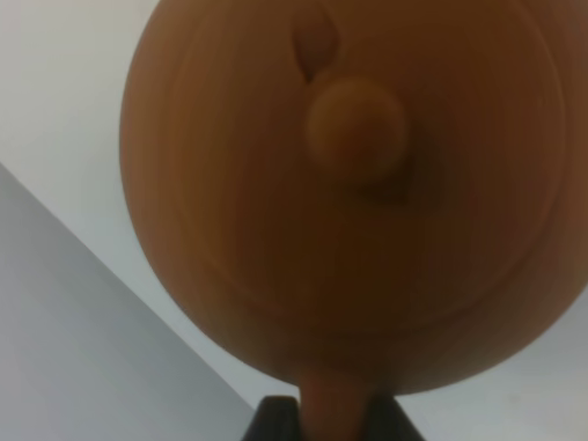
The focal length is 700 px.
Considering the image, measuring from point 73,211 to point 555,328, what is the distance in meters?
0.21

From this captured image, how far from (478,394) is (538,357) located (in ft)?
0.11

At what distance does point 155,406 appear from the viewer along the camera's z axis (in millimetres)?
343

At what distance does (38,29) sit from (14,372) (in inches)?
5.95

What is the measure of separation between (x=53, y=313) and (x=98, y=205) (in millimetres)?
63

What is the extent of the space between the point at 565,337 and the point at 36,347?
0.23 metres

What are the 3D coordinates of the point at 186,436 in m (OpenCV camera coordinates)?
(-0.052, 0.106, 0.345)

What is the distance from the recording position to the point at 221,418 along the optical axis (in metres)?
0.35

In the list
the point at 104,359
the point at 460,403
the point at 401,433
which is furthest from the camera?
the point at 104,359

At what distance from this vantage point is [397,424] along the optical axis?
0.10 meters

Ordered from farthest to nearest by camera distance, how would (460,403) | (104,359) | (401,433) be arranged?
(104,359)
(460,403)
(401,433)

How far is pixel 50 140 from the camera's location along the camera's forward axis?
301 mm

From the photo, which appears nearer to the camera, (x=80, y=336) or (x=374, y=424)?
(x=374, y=424)

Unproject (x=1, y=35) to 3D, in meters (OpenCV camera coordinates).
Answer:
(-0.112, -0.071, 0.280)

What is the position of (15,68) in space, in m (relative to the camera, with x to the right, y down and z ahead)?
(-0.110, -0.060, 0.287)

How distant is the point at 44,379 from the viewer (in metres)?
0.33

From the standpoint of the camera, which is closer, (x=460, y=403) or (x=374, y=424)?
(x=374, y=424)

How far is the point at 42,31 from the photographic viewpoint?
0.27m

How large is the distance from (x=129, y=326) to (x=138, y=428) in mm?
49

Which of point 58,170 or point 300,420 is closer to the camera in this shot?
point 300,420

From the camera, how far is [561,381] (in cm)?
24.2

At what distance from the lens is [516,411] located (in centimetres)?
26.0

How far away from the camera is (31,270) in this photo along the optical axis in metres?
0.34
